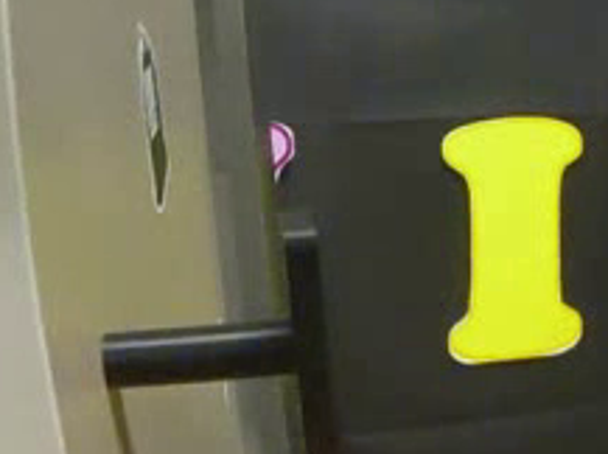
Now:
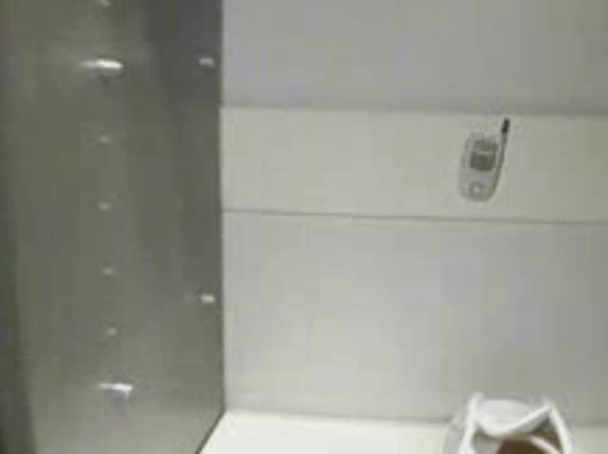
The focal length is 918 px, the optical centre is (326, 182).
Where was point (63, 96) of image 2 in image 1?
out of view
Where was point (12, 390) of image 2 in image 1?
out of view
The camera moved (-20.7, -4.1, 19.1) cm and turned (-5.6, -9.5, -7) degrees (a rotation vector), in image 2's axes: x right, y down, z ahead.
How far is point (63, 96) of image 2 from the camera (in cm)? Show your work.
Same point in image 1: out of view, so can't triangulate
Depth by eye: about 34.5 cm
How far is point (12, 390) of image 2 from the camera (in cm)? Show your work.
Same point in image 1: out of view, so can't triangulate
Depth by eye: about 31.7 cm
